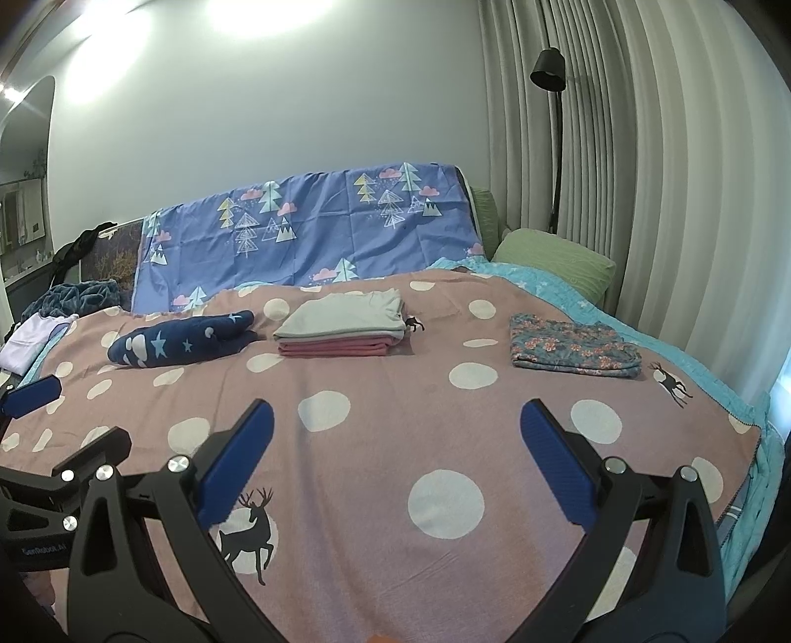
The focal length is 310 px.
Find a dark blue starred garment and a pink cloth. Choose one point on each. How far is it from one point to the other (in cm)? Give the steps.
Dark blue starred garment: at (191, 340), depth ≈ 49.4 cm
Pink cloth: at (374, 344), depth ≈ 49.9 cm
Offset in the image plane ≈ 36.4 cm
Depth offset = 49.9 − 49.4 = 0.5 cm
Total distance = √(offset in the image plane² + depth offset²) = √(36.4² + 0.5²) = 36.4 cm
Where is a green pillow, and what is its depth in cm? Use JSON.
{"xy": [581, 266], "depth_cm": 80.0}
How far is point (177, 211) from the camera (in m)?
1.02
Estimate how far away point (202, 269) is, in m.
1.03
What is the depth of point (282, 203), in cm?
110.2
